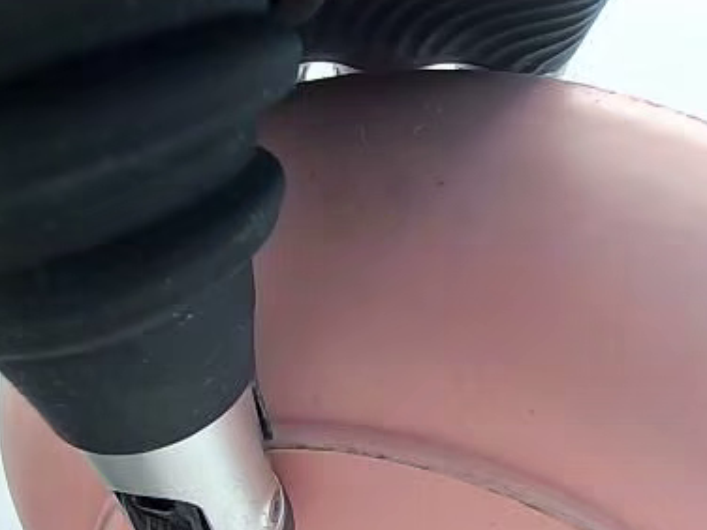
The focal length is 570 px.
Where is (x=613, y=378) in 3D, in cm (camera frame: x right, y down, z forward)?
(3.6, 1.6, 8.0)

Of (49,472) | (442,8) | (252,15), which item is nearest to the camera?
(252,15)

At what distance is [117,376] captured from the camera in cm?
5.7

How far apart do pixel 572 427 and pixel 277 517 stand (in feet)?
0.162

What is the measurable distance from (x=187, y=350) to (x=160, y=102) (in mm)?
25

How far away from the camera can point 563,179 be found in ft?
0.280

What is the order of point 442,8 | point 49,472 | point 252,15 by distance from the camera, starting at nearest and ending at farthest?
point 252,15, point 442,8, point 49,472

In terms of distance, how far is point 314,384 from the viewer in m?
0.084

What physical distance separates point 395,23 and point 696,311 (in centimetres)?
5.6

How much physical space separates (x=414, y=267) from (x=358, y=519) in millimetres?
48

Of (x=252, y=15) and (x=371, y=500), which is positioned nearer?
(x=252, y=15)

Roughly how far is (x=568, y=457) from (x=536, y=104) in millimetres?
50

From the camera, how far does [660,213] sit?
84mm

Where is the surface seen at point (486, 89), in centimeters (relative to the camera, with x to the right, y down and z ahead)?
(1.9, -2.5, 8.9)

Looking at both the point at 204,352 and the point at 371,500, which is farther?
the point at 371,500

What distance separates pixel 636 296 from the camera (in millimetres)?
82

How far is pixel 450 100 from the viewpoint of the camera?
0.089 metres

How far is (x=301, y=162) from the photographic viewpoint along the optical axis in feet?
0.297

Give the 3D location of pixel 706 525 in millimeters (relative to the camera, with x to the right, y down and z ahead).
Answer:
(50, 37, 80)

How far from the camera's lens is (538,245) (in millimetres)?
84

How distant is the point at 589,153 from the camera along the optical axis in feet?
0.282

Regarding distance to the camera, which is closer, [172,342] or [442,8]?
[172,342]
